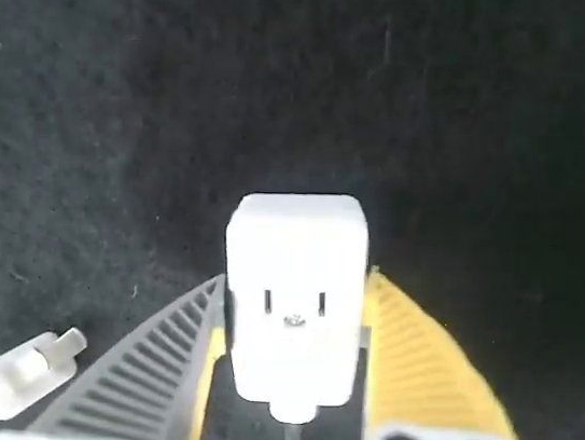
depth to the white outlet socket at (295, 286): 10.8 centimeters
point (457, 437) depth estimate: 7.8 centimeters
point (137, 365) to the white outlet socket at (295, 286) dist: 3.6 centimeters
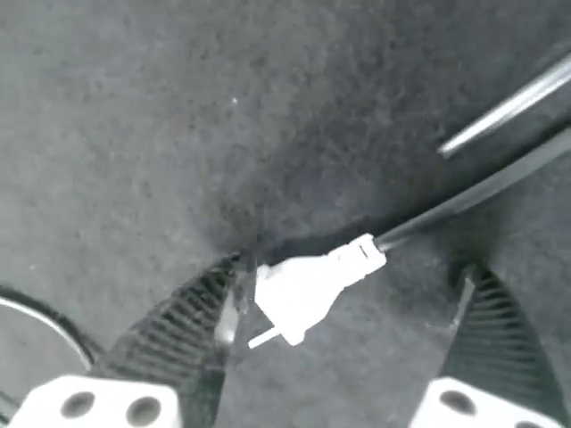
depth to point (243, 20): 9.9 centimeters
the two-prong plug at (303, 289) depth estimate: 12.1 centimeters
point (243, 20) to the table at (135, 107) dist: 4.0 centimeters
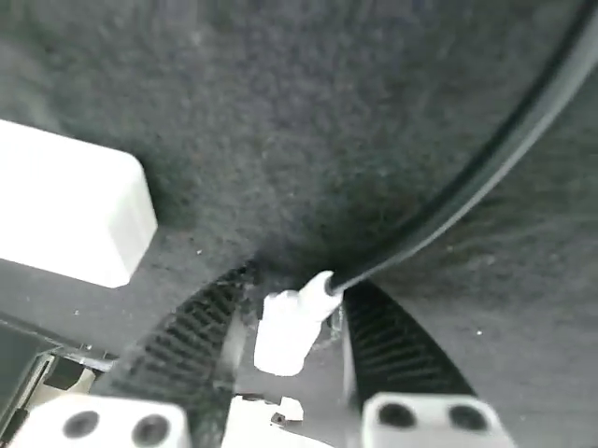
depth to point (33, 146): 9.3 centimeters
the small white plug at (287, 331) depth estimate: 12.3 centimeters
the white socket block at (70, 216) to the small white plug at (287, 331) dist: 6.5 centimeters
